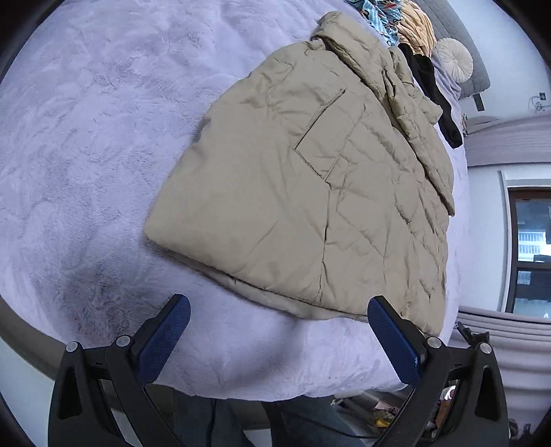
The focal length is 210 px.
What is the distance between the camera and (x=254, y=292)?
4.86 inches

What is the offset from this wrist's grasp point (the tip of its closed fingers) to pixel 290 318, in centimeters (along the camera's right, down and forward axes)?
(0.9, 2.6, 1.6)

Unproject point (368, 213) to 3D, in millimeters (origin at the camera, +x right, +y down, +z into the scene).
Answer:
(86, -20, 190)

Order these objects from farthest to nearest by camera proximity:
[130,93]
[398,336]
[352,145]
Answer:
[352,145] > [130,93] > [398,336]

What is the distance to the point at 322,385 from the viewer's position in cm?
16.9

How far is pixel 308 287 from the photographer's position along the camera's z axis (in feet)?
0.444

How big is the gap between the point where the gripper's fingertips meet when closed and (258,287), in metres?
0.013

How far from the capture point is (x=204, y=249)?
9.9cm

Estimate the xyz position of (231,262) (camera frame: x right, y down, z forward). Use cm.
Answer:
(-2.4, 1.4, 10.7)

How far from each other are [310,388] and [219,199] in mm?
180

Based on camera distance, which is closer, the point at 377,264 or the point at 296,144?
the point at 296,144

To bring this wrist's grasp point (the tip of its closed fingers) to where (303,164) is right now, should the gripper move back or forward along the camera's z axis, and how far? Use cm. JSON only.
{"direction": "forward", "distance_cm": 2.2}

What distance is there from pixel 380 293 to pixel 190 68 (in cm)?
27.0

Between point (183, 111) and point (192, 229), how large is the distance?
0.093 meters

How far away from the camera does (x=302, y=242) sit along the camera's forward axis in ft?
0.450

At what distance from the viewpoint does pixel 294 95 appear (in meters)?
0.156

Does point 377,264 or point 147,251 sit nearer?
point 147,251

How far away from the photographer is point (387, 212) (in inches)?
8.59

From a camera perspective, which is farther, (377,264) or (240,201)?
(377,264)

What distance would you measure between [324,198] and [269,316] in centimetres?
9.5

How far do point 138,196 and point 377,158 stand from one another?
0.234 metres

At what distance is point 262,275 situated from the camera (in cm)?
11.7

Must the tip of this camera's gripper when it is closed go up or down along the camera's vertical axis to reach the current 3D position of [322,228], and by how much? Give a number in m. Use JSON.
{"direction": "up", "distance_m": 0.039}

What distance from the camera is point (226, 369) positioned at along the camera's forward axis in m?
0.117

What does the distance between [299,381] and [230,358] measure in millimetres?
71

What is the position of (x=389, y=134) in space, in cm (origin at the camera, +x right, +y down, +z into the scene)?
(15.1, -13.5, 23.7)

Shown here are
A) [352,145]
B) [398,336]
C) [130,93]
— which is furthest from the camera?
[352,145]
